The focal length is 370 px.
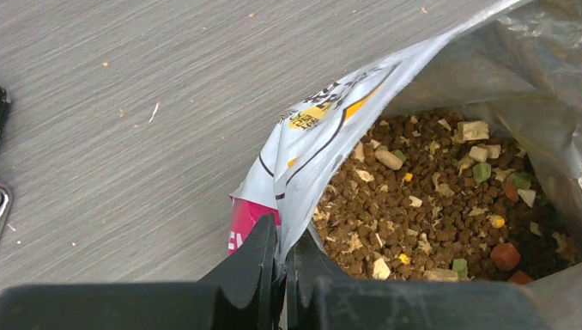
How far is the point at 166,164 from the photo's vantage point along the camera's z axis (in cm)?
39.3

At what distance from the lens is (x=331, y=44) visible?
1.413ft

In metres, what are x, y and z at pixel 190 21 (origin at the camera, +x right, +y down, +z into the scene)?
(-0.115, -0.165, 0.430)

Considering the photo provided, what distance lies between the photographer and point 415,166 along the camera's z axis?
358mm

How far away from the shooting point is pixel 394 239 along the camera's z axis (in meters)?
0.340

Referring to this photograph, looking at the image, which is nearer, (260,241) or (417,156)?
(260,241)

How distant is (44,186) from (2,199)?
40 millimetres

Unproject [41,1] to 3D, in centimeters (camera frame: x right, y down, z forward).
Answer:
(-28.9, -18.9, 42.8)

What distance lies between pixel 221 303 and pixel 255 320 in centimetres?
3.2

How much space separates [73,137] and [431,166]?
371 mm

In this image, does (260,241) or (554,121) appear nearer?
(260,241)

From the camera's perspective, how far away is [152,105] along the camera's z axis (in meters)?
0.406

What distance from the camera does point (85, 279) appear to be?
0.364 metres

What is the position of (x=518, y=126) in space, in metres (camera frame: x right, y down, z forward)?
(0.161, -0.027, 0.264)

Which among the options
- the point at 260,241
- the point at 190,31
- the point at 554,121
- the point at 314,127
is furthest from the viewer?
the point at 190,31

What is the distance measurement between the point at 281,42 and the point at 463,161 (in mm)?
235

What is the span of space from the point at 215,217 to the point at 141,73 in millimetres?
183

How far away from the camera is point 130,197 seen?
0.384 m

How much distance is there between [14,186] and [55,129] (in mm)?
73

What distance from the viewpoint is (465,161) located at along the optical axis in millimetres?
335

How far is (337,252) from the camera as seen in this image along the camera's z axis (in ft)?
1.110

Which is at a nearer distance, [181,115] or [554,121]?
[554,121]

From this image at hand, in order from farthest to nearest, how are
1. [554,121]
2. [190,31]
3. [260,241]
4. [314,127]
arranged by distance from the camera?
[190,31] → [554,121] → [314,127] → [260,241]
